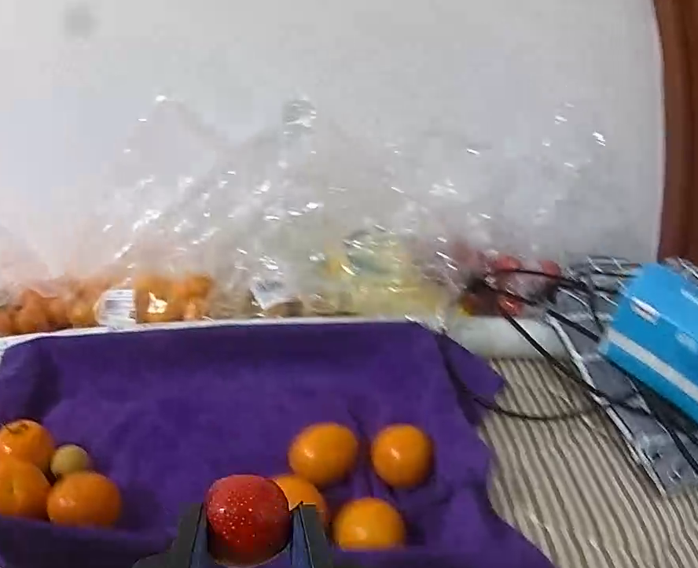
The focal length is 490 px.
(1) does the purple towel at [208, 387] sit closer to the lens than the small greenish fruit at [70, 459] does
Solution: No
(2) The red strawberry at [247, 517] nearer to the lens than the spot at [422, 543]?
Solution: Yes
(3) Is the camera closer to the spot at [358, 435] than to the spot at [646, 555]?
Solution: No
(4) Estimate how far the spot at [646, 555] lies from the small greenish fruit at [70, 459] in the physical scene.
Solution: My estimate is 0.341 meters.
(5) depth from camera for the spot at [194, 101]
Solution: About 0.466 meters from the camera.
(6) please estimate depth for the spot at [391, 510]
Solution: 0.199 meters, roughly.
